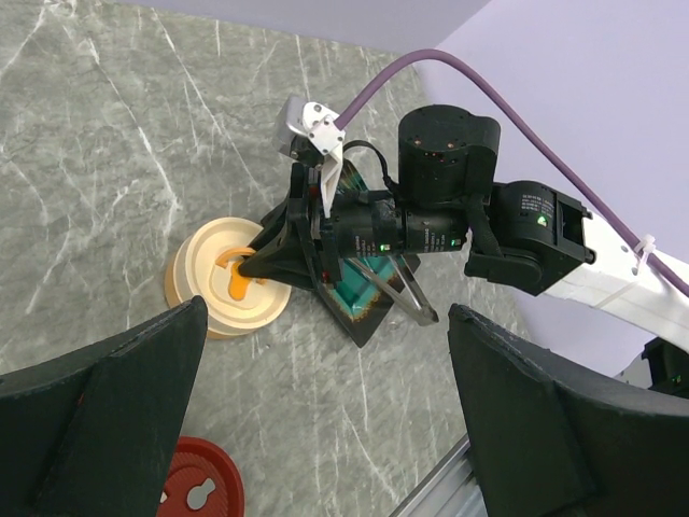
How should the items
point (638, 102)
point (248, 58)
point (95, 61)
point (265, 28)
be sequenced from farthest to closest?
point (638, 102) → point (265, 28) → point (248, 58) → point (95, 61)

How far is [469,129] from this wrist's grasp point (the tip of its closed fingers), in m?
0.197

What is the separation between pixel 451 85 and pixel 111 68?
700mm

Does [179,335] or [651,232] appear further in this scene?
[651,232]

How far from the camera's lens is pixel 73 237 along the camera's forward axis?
0.391m

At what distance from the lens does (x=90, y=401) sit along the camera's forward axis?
3.22 inches

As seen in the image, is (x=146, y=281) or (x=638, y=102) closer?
(x=146, y=281)

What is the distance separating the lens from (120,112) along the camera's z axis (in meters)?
0.458

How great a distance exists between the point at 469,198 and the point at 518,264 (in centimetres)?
6.0

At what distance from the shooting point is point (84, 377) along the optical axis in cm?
8.0

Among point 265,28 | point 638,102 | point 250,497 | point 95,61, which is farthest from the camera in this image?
point 638,102

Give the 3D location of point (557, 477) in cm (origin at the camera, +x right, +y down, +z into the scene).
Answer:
(3.7, 3.8, 7.3)

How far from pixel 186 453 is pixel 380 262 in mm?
379

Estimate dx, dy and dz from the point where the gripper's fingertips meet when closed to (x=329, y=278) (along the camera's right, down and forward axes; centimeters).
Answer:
(-0.6, -0.3, 22.1)

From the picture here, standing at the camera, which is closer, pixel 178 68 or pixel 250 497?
pixel 250 497

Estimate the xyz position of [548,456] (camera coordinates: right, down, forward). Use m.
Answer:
(0.037, 0.035, 0.076)

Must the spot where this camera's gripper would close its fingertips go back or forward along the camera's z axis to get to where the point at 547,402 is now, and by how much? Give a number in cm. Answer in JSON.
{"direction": "back", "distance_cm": 7.3}

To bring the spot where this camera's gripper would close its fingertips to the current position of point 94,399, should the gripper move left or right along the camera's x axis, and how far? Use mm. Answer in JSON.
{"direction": "left", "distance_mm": 43}

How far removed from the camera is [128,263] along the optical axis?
0.416 meters

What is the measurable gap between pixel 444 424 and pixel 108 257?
1.669ft

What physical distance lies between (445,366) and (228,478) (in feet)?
1.355

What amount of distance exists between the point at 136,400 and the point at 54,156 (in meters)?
0.403

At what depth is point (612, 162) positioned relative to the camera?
75.3 cm

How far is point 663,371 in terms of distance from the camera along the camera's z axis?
42.4 centimetres

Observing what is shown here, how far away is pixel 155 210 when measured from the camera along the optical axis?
0.450m

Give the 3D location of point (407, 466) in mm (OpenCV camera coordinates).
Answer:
(86, 276, 562)

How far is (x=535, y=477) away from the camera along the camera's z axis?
8.1 cm
